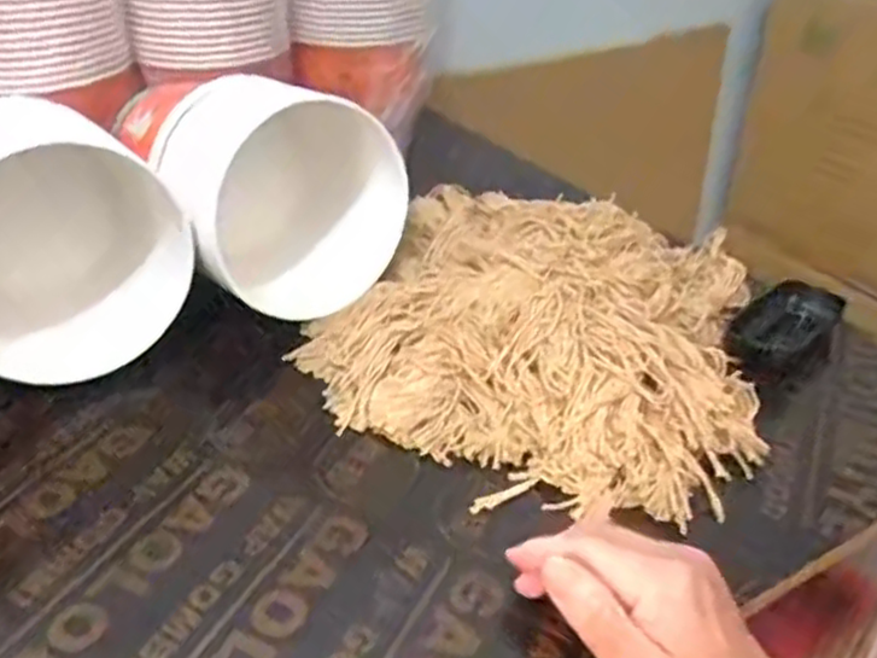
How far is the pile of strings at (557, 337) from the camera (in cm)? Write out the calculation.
Edges: (285, 355), (760, 401)
Real size ≈ 34.9 cm
Apparent size = √((760 - 285)² + (401 - 355)²) = 477 px
Focal length ≈ 810 px
Distance from the camera = focal length × real size / apparent size = 810 × 34.9 / 477 = 59.3 cm
